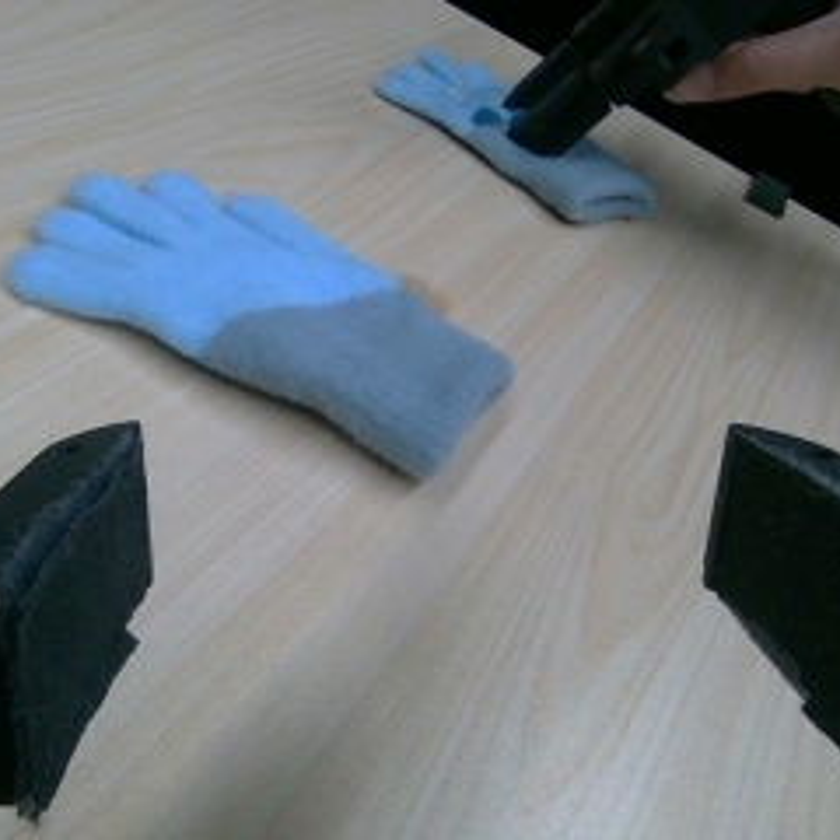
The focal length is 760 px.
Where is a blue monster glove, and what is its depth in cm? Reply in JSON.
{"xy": [190, 267], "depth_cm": 20.7}
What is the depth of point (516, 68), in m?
0.425
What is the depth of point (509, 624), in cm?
17.3
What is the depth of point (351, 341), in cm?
19.9
